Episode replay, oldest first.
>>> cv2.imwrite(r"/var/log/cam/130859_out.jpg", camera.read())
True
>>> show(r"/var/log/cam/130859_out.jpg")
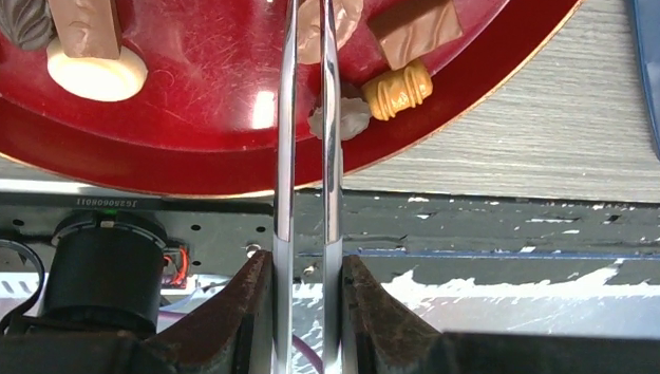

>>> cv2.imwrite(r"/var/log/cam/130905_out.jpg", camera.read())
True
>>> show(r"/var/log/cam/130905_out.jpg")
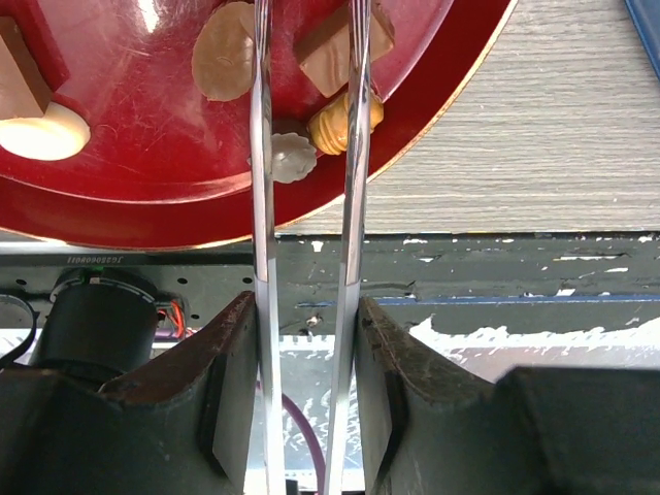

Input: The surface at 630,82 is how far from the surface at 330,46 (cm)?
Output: About 13.5 centimeters.
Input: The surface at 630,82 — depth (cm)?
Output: Its depth is about 19.7 centimeters.
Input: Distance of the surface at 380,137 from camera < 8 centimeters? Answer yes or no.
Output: no
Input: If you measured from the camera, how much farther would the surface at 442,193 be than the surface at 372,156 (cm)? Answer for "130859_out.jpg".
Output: About 7.2 centimeters further away.
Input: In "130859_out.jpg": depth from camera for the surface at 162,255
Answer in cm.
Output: 27.6 centimeters from the camera.
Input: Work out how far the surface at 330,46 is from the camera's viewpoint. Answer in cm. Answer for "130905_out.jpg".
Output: About 16.0 centimeters from the camera.
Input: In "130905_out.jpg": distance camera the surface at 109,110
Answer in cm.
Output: It's roughly 19.1 centimeters from the lens.
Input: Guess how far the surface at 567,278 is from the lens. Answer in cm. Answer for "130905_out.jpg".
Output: Roughly 30.3 centimeters from the viewpoint.
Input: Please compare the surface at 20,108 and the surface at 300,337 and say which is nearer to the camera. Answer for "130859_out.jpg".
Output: It looks like the surface at 20,108 is nearer.
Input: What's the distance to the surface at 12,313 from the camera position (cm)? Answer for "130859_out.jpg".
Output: Roughly 21.9 centimeters.
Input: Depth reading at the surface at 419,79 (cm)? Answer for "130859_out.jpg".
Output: Roughly 21.1 centimeters.
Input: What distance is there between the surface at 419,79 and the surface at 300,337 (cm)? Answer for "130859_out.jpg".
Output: Estimated: 30.1 centimeters.
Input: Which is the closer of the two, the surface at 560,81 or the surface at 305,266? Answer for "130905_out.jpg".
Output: The surface at 560,81, it seems.
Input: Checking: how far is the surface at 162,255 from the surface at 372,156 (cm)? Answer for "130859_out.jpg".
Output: I get 14.4 centimeters.
